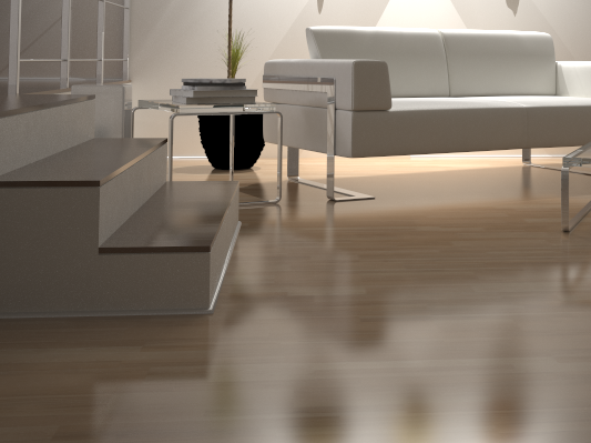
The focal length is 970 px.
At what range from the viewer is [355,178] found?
483cm

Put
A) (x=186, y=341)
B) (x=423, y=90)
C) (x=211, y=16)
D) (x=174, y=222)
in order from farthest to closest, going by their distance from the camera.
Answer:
(x=211, y=16) → (x=423, y=90) → (x=174, y=222) → (x=186, y=341)

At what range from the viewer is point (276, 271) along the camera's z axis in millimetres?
2774

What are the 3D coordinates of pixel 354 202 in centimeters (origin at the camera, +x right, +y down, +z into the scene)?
(24, -8, 402)

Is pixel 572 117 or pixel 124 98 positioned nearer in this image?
pixel 124 98

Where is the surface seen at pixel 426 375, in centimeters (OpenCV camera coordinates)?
(24, 28, 188)

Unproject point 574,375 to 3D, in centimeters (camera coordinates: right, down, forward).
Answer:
(52, 28, 186)

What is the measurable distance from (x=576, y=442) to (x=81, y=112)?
85.0 inches

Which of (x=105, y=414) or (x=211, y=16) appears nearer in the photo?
(x=105, y=414)

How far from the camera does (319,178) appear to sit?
4.83 meters

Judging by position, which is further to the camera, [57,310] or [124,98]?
[124,98]

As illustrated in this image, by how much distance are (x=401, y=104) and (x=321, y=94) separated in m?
0.35

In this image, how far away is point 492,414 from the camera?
1.68 meters

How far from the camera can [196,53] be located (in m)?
5.71

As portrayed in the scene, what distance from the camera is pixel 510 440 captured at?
5.16 ft

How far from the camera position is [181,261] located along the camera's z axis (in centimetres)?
234

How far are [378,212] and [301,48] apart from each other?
2.19 m

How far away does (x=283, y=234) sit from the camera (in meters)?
3.32

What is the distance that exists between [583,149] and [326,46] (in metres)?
1.42

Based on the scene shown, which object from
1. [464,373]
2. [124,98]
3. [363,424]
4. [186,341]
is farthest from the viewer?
[124,98]

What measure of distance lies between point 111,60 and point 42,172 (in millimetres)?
2886

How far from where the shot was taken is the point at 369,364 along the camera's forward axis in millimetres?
1953

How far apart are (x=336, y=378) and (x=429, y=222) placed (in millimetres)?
1718
